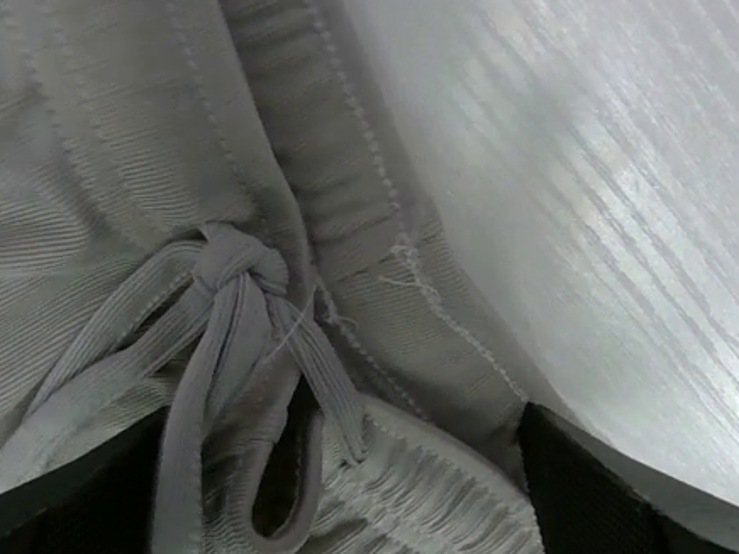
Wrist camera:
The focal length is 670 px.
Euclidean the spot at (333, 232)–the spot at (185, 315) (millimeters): 31
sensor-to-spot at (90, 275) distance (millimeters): 122
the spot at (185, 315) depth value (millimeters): 120
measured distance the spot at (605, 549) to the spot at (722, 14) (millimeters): 92
